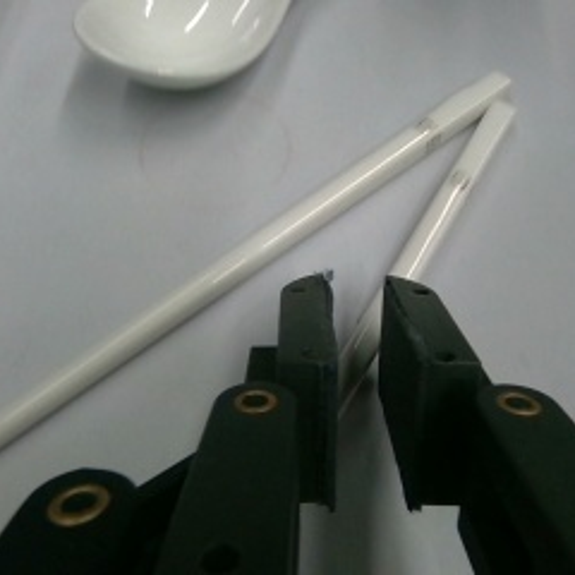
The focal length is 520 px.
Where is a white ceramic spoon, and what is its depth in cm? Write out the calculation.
Pixel: (180, 41)
Endpoints: (82, 44), (267, 44)
Apparent size = 267 - 82 = 185 px
Real size ≈ 4.7 cm
Distance = focal length × real size / apparent size = 520 × 4.7 / 185 = 13.2 cm
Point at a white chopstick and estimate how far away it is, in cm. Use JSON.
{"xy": [434, 224], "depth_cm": 12.9}
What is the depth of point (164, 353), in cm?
11.4
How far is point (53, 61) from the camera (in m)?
0.150
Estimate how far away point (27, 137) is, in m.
0.138
